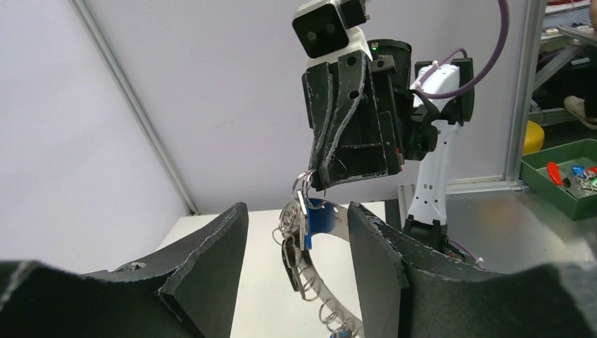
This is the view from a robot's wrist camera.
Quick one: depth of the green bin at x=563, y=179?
The green bin at x=563, y=179 sits about 0.752 m away.
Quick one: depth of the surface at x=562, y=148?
The surface at x=562, y=148 sits about 0.797 m away.
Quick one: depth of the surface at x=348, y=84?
The surface at x=348, y=84 sits about 0.226 m away.
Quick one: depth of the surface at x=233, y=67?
The surface at x=233, y=67 sits about 0.792 m away.
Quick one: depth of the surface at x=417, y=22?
The surface at x=417, y=22 sits about 0.658 m away.
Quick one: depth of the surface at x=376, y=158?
The surface at x=376, y=158 sits about 0.232 m away.
